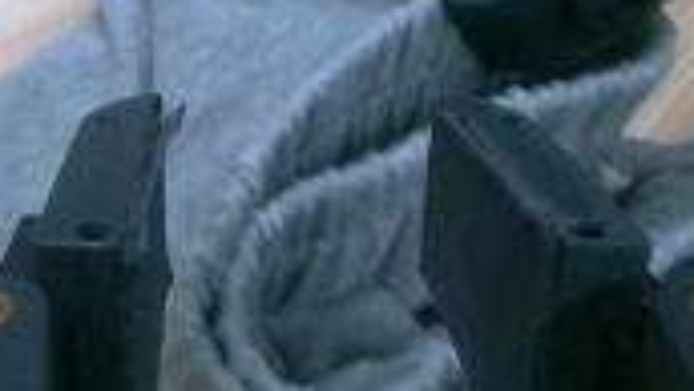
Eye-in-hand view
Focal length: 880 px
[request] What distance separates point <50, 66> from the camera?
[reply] 8.0 inches
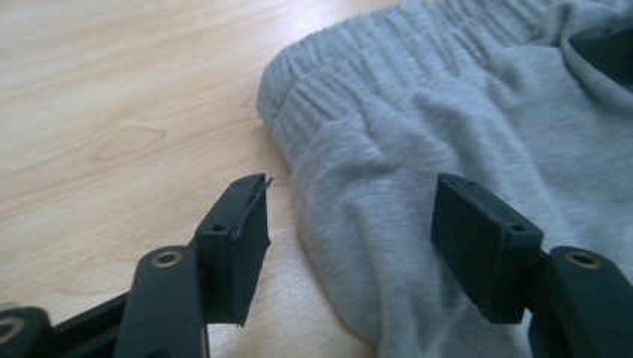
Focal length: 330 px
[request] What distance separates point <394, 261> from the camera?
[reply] 3.6 inches
